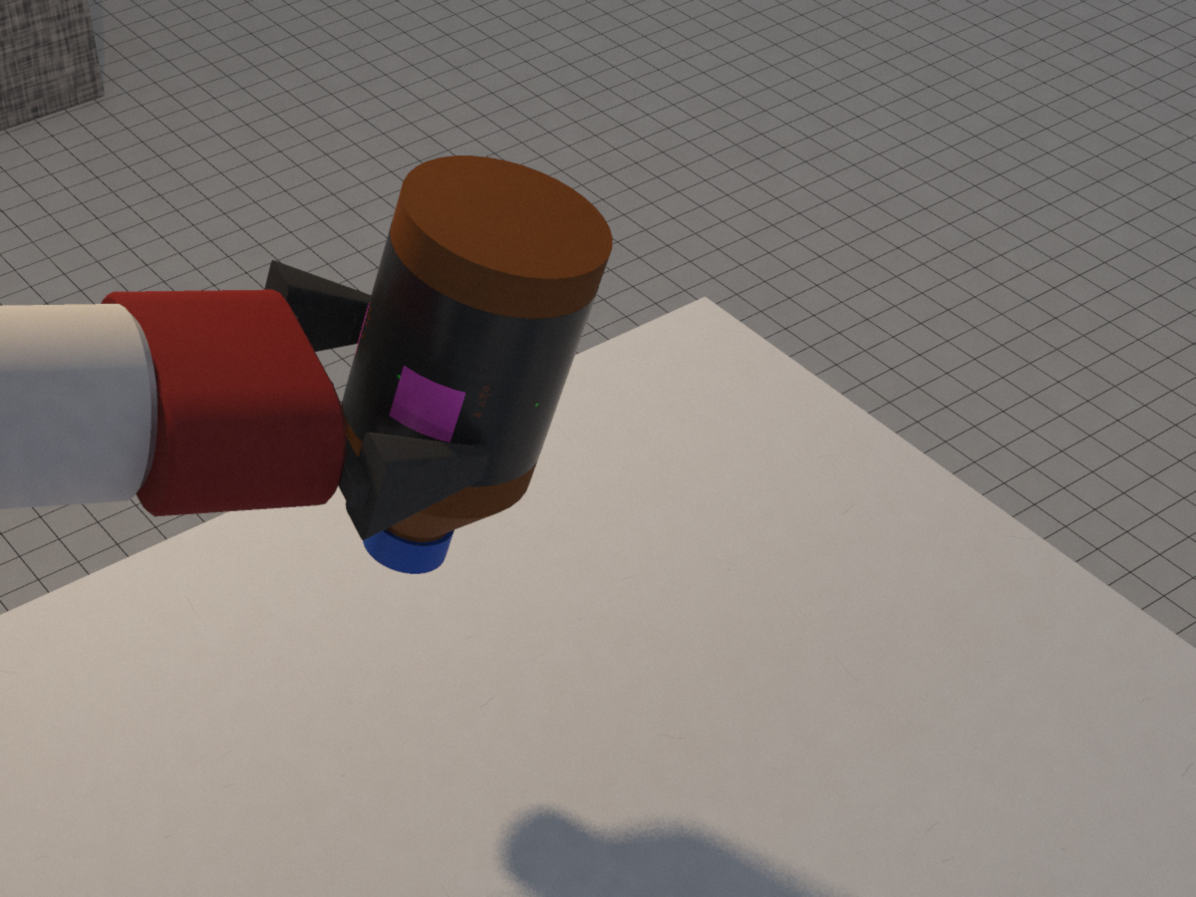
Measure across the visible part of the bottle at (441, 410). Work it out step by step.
Physical size: about 14.7 cm
Edges: (389, 568), (524, 166)
Apparent size = sqrt((524 - 389)^2 + (568 - 166)^2) = 424 px
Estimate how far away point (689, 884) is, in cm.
73.1
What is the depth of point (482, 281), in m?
0.64
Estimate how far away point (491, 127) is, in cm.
296.6
